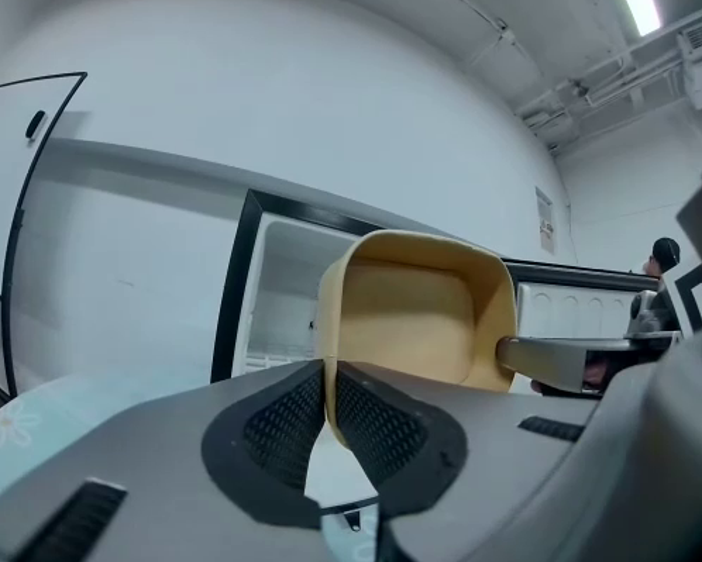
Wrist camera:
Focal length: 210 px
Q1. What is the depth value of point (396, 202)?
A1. 86.6 centimetres

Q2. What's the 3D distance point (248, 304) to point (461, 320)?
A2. 20.0 centimetres

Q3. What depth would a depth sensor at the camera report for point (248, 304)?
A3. 20.7 centimetres

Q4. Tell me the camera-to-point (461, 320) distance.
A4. 16.7 centimetres

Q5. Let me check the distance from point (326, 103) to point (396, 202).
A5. 54.3 centimetres

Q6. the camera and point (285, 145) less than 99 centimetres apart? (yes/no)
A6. yes

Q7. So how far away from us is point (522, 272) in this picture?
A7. 30.9 centimetres

